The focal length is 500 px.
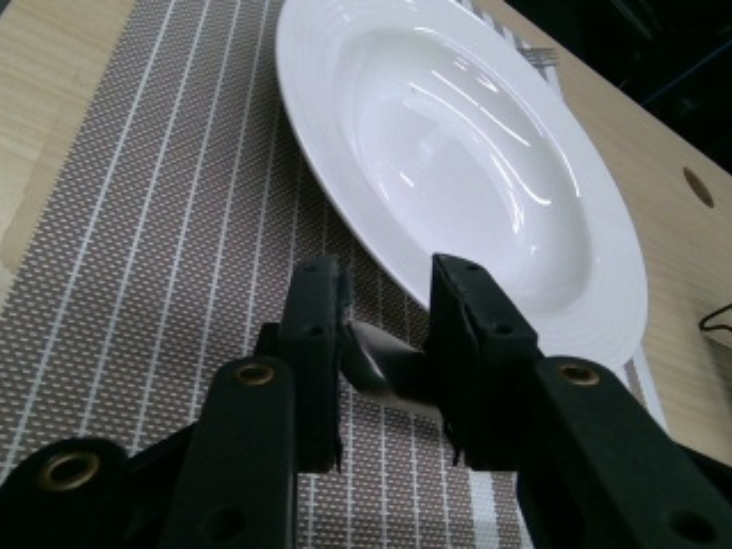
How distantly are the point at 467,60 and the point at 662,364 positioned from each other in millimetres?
210

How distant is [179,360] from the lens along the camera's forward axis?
137 millimetres

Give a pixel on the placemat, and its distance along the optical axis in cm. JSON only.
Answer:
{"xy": [156, 229], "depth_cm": 15.0}

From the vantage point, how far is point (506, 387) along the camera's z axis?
7.9cm

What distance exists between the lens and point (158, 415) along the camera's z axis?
12.7cm

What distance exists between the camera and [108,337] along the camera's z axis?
0.128 m

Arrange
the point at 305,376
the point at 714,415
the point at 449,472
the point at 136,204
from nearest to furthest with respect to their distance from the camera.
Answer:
the point at 305,376 < the point at 136,204 < the point at 449,472 < the point at 714,415

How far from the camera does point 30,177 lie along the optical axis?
13.5 centimetres

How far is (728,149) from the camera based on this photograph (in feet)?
5.134

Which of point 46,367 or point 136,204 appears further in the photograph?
point 136,204

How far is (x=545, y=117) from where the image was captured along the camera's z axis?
0.286m

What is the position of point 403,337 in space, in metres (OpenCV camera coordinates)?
(0.014, 0.024, 0.190)

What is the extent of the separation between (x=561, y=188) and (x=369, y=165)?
0.120 meters

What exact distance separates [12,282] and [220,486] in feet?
0.338

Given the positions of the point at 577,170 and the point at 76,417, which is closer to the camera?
the point at 76,417

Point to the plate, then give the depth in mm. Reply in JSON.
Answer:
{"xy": [454, 126], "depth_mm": 274}

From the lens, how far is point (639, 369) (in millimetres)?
281

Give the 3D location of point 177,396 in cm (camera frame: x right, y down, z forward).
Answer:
(-5.1, 3.3, 13.2)

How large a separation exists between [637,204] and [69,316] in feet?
1.317
